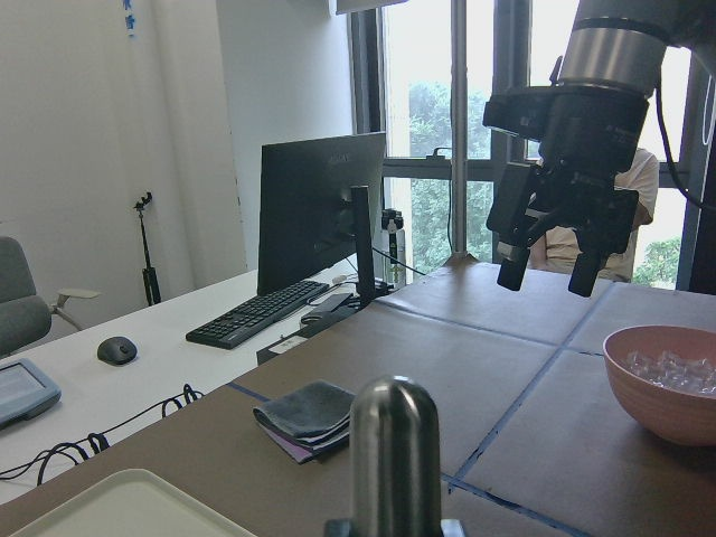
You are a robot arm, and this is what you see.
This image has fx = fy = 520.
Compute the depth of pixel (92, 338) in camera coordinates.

approximately 1288 millimeters

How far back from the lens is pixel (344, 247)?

approximately 1349 millimeters

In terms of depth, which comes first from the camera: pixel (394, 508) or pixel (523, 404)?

pixel (394, 508)

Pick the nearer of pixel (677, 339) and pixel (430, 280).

pixel (677, 339)

